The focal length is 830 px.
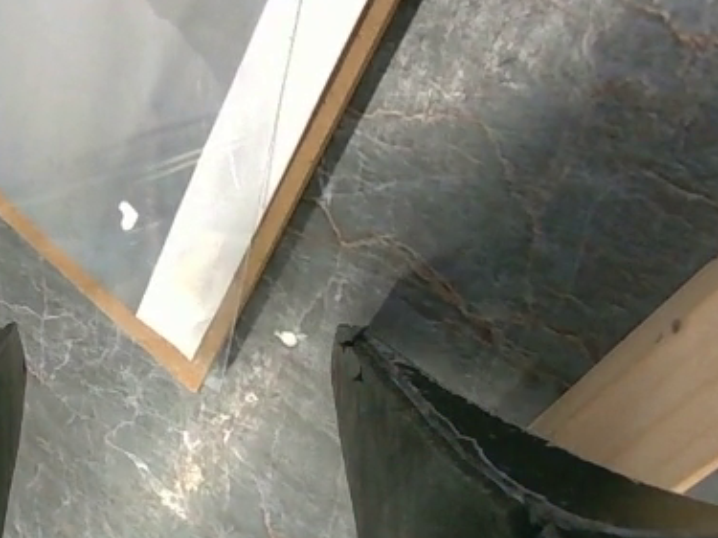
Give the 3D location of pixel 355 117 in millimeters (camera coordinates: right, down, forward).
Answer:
(-1, -26, 144)

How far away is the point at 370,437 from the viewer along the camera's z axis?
0.408ft

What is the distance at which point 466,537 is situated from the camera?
0.09 meters

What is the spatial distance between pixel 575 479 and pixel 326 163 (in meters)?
0.08

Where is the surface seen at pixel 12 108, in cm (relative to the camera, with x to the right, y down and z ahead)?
(-7.9, -3.7, 17.8)

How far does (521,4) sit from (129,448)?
14.1cm

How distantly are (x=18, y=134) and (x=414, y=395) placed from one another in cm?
11.9

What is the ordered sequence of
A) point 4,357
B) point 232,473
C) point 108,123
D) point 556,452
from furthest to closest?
point 232,473 > point 108,123 > point 4,357 > point 556,452

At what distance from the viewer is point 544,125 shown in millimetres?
130

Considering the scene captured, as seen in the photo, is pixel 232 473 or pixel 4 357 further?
pixel 232 473

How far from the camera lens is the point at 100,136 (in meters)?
0.17

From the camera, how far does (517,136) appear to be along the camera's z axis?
13.3cm

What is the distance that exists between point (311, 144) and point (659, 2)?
0.06m

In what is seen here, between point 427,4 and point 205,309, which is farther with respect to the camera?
point 205,309

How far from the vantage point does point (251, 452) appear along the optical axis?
0.602 feet

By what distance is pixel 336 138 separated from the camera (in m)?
0.15

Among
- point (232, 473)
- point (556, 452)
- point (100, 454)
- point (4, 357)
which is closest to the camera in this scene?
point (556, 452)

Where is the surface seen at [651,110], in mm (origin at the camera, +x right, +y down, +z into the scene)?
(39, -22, 124)

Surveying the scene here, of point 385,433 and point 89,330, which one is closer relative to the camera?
point 385,433

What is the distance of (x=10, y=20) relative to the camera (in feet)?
0.55

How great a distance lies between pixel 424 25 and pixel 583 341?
0.06 meters

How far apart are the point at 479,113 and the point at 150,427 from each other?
112 millimetres

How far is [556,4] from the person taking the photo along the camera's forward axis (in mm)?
124
